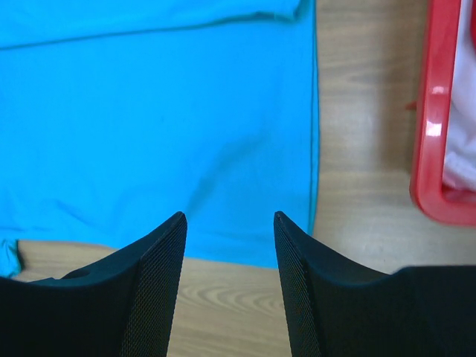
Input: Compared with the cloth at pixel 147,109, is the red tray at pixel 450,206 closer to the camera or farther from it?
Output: closer
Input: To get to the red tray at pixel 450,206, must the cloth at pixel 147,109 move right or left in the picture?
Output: right
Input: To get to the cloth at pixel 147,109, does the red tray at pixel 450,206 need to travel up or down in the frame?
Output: up
